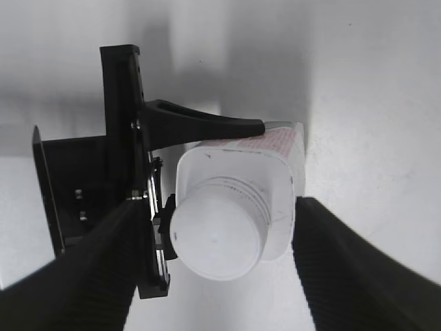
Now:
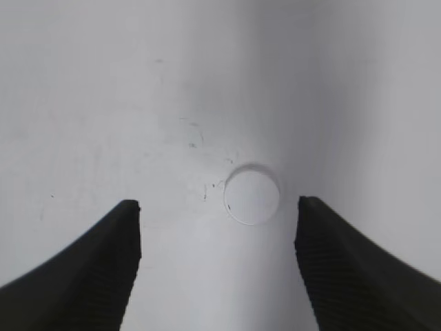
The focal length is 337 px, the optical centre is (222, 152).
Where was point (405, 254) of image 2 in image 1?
out of view
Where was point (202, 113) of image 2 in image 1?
out of view
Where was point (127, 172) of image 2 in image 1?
out of view
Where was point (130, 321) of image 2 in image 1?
out of view
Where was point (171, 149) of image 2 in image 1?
out of view
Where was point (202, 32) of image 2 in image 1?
out of view
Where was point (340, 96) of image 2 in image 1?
out of view
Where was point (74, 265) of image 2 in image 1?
on the gripper
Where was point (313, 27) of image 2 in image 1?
out of view
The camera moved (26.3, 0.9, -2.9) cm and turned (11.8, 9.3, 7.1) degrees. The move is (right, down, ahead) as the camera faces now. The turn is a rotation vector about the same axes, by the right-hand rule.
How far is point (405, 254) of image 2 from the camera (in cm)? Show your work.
Match in image 1: out of view, so can't triangulate
Depth ≈ 23.8 cm
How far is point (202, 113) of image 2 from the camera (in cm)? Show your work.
Match in image 1: out of view, so can't triangulate
Depth ≈ 23.6 cm
